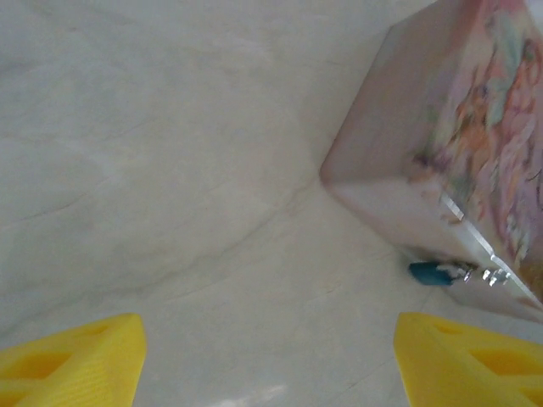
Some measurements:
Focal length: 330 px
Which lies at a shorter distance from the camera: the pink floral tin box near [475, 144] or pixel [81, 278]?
pixel [81, 278]
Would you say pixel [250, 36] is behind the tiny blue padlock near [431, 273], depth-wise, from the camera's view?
no
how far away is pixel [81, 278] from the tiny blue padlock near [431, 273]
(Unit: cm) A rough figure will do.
25 centimeters
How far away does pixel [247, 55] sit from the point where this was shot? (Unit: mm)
216 millimeters
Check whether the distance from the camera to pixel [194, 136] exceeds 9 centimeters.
yes
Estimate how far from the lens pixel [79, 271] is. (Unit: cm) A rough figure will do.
16 centimeters
